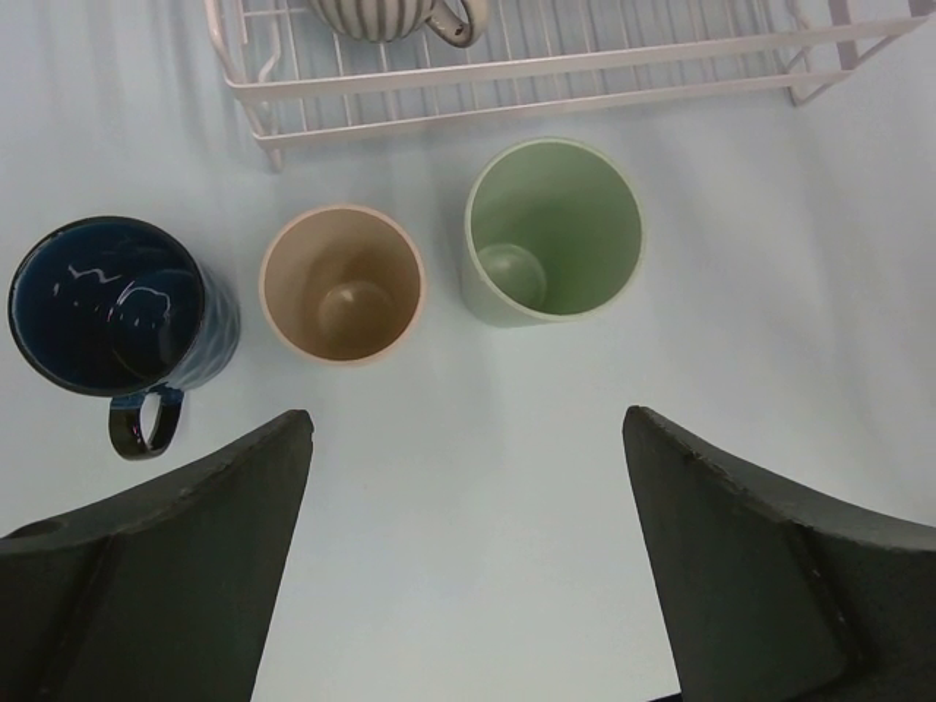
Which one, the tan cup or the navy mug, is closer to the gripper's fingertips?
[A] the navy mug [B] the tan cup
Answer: B
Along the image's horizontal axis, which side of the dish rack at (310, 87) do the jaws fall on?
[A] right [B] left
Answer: A
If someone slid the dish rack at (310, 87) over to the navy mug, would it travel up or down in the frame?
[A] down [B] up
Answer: A
